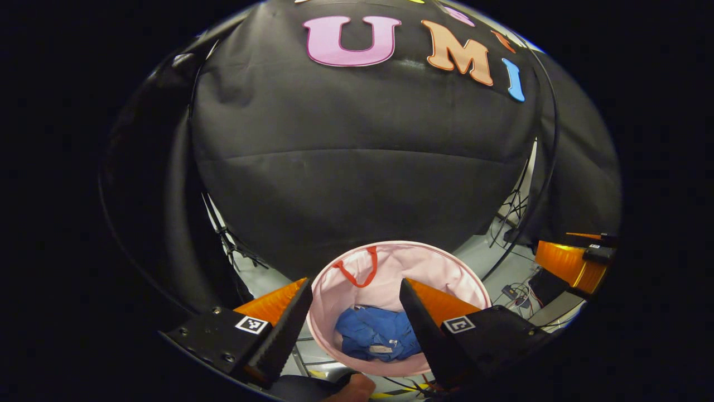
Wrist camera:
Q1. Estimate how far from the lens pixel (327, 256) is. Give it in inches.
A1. 26.7 inches.

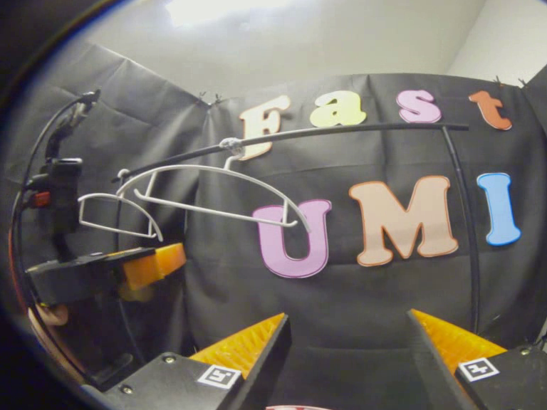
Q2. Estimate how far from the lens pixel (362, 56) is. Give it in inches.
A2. 58.6 inches.

